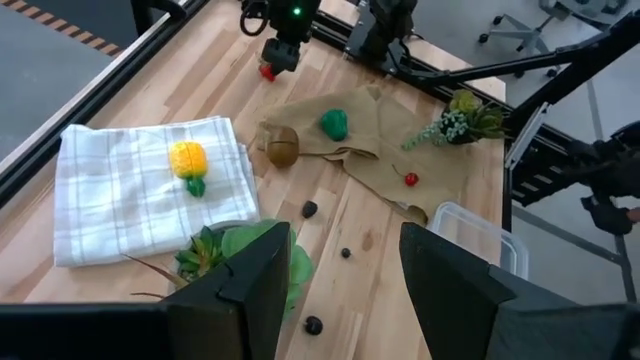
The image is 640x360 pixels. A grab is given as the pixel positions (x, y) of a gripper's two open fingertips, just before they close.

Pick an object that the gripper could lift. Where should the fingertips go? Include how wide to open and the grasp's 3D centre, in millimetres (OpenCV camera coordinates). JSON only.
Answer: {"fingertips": [[309, 308], [317, 344]], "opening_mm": 47, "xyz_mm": [-12, 197, 444]}

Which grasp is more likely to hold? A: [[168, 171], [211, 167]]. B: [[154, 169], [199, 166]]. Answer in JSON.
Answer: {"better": "A", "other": "finger_hits_object"}

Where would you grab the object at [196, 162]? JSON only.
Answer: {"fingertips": [[165, 174], [215, 171]]}

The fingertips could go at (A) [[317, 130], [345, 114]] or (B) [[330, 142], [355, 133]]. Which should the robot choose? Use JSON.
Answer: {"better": "A", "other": "slips"}

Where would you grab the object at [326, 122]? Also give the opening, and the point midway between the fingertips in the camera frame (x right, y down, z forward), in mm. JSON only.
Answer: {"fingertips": [[315, 123], [349, 125]], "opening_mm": 65, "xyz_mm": [20, -107, 593]}

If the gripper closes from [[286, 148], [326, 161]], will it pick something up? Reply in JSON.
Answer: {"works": false, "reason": "finger_hits_object"}

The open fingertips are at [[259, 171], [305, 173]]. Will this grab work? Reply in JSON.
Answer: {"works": false, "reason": "misses"}

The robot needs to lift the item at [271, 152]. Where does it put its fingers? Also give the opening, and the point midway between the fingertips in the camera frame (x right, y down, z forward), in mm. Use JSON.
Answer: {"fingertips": [[261, 144], [303, 157]], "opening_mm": 72, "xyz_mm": [-66, -53, 543]}

